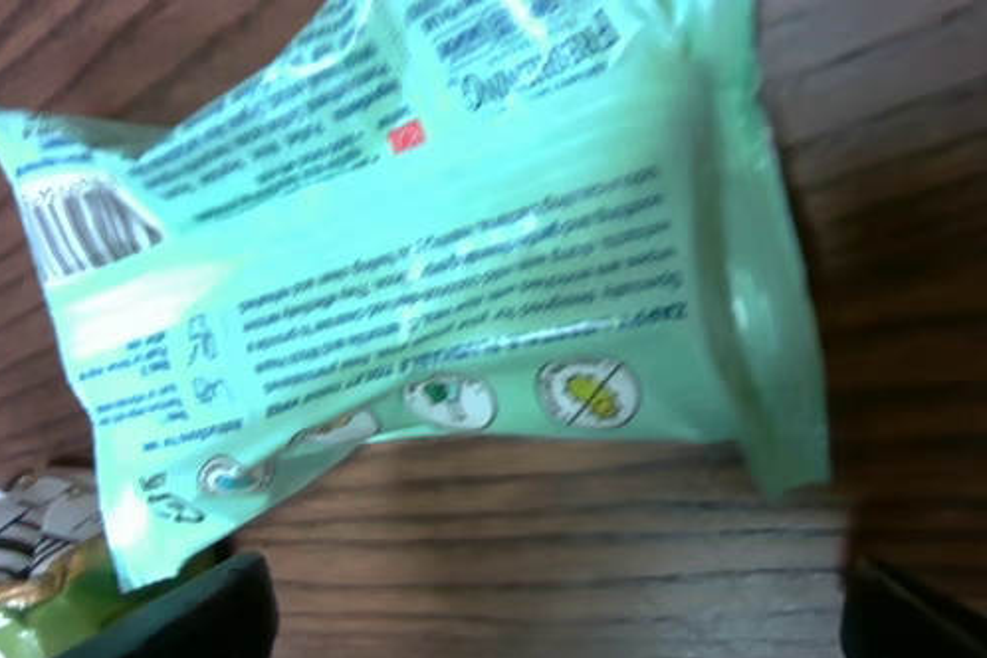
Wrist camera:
Of the green packet seen at (448, 238) or the printed barcode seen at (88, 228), which one would someone be wrong to call the one on the left in this photo? Answer: The green packet
Quick one: tapping the printed barcode to move it nearer the green packet seen at (448, 238). left or right side, as seen in the image? Answer: Left
